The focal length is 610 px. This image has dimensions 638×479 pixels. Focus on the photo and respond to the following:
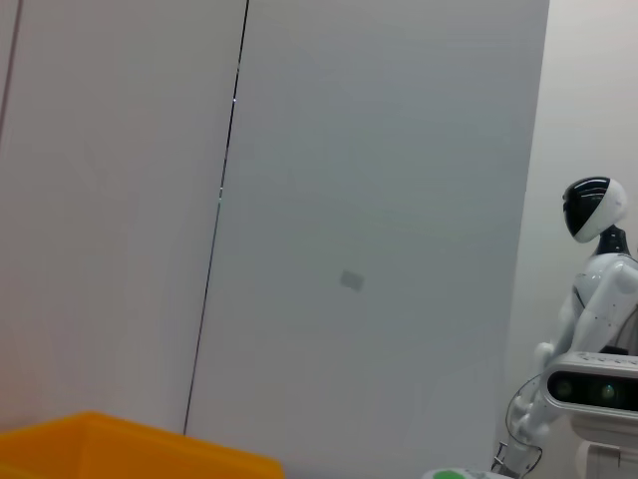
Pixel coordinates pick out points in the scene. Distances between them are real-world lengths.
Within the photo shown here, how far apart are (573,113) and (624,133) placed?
0.195 metres

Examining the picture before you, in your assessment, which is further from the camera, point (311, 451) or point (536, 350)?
point (536, 350)

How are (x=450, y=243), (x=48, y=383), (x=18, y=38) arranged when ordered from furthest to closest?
(x=450, y=243) > (x=48, y=383) > (x=18, y=38)

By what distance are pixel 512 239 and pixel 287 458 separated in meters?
0.411

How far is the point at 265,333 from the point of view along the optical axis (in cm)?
82.7

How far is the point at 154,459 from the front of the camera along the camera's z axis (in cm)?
49.0

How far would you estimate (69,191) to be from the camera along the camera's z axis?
1.750ft

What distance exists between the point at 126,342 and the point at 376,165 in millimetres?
385

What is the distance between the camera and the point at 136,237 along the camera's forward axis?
2.128 feet

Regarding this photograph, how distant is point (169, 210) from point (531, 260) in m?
1.874

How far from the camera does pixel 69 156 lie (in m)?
0.527

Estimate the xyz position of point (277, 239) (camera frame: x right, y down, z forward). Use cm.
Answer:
(-4.8, -0.3, 82.8)

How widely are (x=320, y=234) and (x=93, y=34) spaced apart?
38.7 cm

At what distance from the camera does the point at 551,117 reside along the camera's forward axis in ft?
7.617

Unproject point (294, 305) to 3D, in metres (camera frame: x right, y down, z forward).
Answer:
(-0.025, 0.086, 0.821)

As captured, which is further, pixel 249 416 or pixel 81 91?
pixel 249 416

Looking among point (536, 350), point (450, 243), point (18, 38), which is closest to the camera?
point (18, 38)

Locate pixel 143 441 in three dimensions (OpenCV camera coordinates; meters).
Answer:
(-0.137, 0.162, 0.496)

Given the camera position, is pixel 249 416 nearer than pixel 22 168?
No

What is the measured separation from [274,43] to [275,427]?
1.713ft

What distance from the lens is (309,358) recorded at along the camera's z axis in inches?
32.07

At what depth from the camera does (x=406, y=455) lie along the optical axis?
0.784m

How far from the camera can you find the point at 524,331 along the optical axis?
2.297 m
